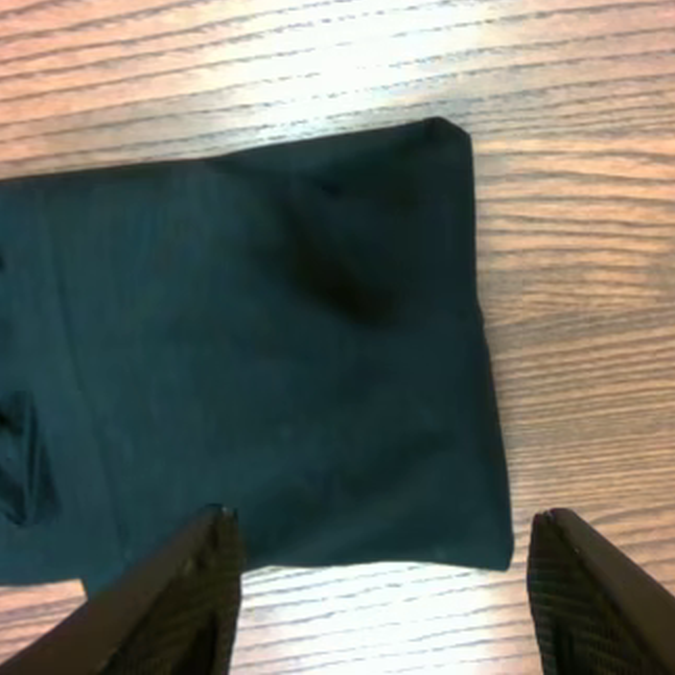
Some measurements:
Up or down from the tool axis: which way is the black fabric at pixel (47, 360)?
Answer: Down
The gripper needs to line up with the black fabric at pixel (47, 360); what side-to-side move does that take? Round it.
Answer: Left 6 inches
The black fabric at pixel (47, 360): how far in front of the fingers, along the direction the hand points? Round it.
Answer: Approximately 7 inches
